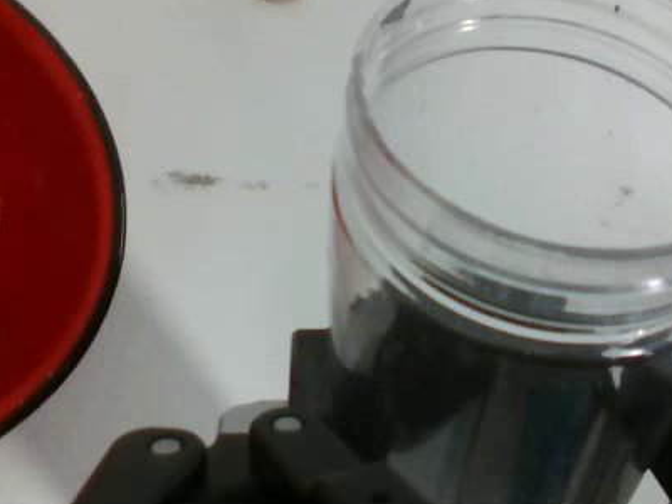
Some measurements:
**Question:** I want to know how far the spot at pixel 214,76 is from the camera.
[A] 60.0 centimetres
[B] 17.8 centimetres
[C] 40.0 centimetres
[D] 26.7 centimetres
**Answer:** C

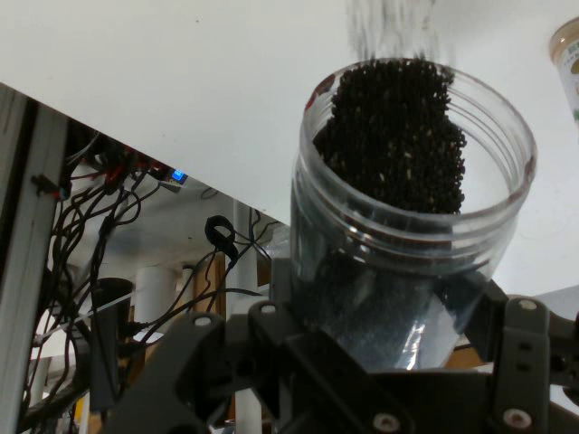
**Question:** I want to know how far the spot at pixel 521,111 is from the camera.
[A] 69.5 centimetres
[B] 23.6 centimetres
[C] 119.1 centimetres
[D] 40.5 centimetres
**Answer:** D

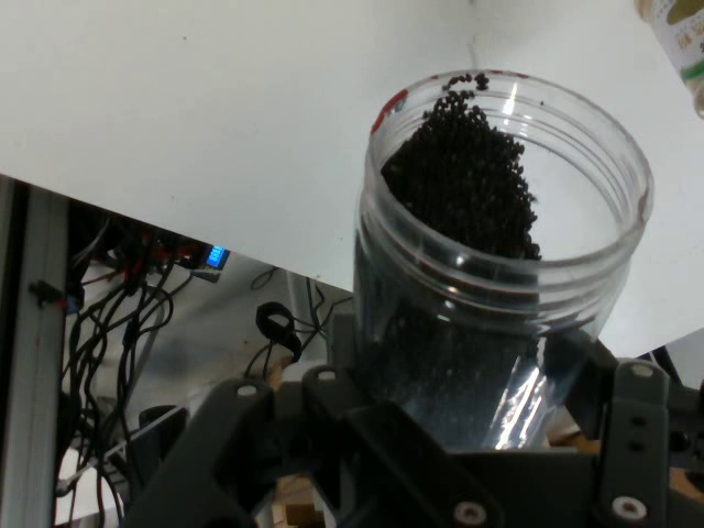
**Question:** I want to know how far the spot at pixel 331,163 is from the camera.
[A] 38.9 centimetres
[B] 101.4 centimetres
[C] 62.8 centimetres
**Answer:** A

